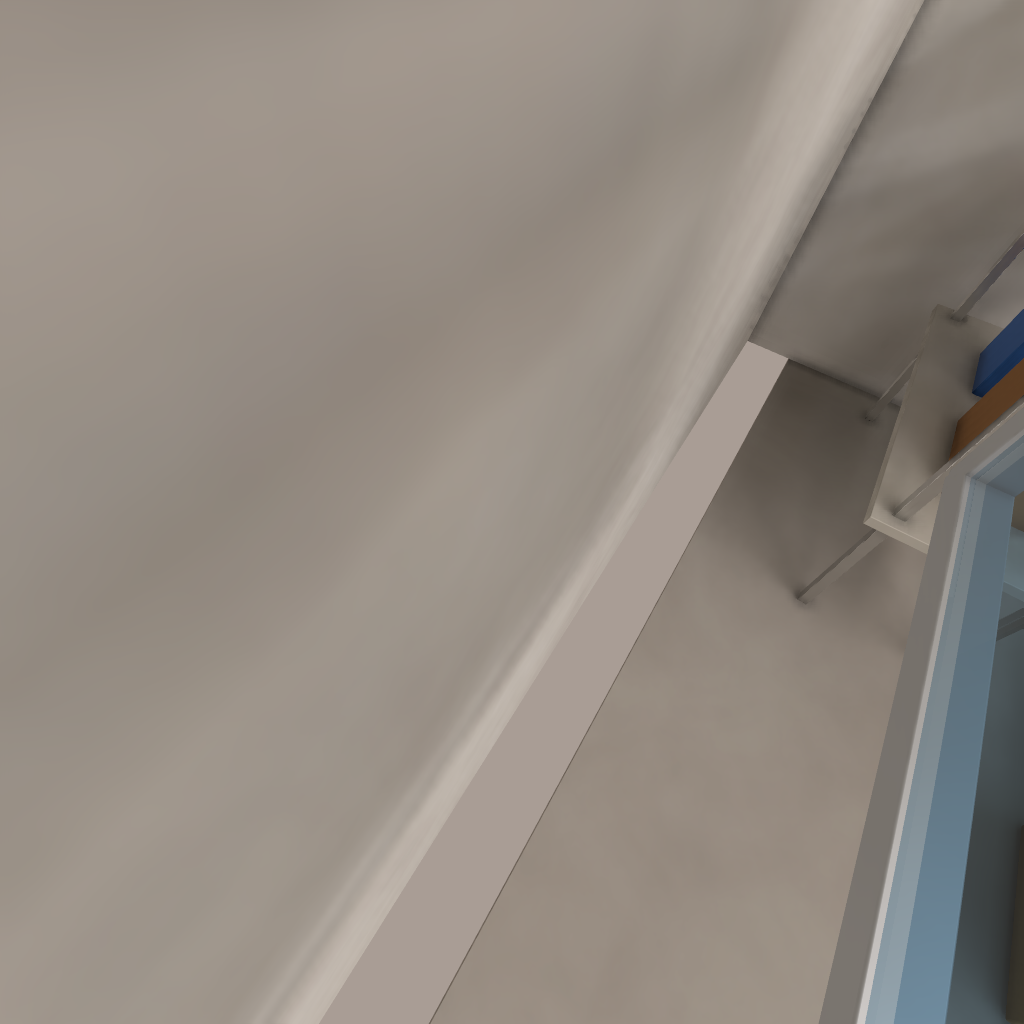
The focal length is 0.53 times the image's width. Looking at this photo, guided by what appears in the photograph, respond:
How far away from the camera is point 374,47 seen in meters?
0.105

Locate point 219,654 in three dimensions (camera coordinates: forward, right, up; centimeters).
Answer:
(15.8, -8.3, -4.0)

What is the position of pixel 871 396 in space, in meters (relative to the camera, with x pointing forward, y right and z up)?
(1.835, 1.177, 0.378)

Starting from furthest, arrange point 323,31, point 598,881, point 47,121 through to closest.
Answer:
1. point 598,881
2. point 323,31
3. point 47,121

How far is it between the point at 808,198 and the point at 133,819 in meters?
1.438

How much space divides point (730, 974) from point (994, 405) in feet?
3.840

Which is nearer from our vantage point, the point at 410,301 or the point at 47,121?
the point at 47,121

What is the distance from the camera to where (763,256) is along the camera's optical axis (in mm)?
947

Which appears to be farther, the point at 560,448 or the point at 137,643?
the point at 560,448

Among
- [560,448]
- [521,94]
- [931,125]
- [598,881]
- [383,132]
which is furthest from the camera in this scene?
[931,125]

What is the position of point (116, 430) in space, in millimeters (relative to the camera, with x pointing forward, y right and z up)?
(98, -69, 14)

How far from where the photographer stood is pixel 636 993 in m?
0.944

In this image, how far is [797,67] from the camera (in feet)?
1.426

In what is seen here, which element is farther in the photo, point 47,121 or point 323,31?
point 323,31

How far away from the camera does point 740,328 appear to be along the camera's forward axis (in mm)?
1334

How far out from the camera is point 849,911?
1.017 feet

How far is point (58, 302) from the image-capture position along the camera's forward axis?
8.1cm

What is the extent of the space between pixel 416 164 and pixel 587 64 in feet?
0.275

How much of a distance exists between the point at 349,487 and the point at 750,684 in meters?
1.295

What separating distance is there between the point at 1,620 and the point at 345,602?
0.119 meters

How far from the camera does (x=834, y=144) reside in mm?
1058

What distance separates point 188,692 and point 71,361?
0.102m

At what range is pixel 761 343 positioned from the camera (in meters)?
1.929
